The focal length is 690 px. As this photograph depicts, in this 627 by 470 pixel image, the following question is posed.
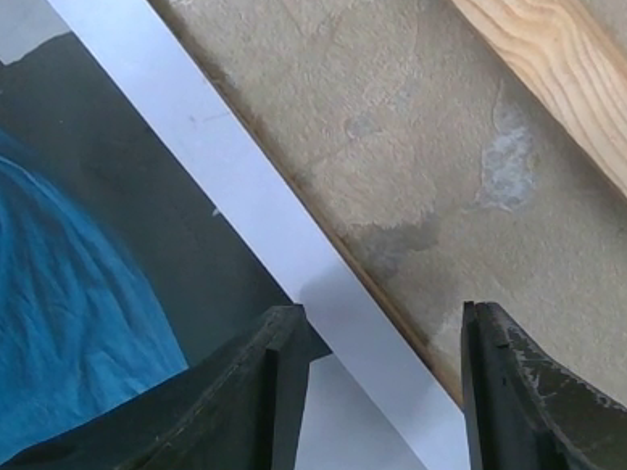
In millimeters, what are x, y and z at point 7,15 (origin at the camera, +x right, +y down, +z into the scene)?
(-60, -44, 146)

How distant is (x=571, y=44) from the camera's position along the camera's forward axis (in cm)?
12.2

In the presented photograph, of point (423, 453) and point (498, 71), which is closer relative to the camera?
point (498, 71)

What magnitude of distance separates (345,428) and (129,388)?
52mm

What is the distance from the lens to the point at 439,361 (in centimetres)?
16.6

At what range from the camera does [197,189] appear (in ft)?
0.506

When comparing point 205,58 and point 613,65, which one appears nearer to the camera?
point 613,65

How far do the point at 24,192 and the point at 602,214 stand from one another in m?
0.127

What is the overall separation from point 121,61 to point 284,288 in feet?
0.193

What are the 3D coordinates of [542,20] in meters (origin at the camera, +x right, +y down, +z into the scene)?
(0.042, -0.040, 0.121)

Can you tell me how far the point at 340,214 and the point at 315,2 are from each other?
0.046m

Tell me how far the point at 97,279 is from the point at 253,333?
0.055m

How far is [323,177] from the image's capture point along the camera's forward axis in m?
0.155

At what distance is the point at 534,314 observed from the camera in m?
0.160

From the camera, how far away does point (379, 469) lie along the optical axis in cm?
17.5

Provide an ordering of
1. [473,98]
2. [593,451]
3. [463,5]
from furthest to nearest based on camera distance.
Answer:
[473,98] → [463,5] → [593,451]

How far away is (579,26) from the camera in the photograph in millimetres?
121

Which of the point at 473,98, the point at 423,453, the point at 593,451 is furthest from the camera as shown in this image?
the point at 423,453

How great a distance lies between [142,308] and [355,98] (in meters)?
0.068

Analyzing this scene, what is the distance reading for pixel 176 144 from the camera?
0.151 m

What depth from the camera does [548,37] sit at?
4.81 inches

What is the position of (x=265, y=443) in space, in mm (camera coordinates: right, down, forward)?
(-7, 32, 110)

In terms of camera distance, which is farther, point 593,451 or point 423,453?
point 423,453
